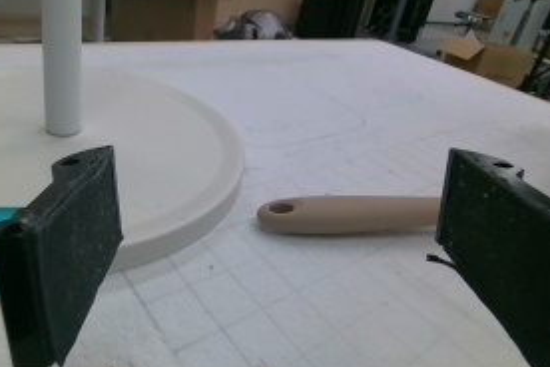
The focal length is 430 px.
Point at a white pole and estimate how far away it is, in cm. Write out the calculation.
Position in the image: (60, 22)
Edges: (42, 24), (80, 24)
Apparent span = 80 - 42 = 38 px
Physical span ≈ 1.8 cm
Distance from the camera = focal length × physical span / apparent span = 430 × 1.8 / 38 = 20.4 cm
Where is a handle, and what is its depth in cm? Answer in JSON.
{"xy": [353, 212], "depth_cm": 21.9}
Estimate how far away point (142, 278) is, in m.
0.175
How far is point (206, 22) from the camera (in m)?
2.393
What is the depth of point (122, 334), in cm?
15.1
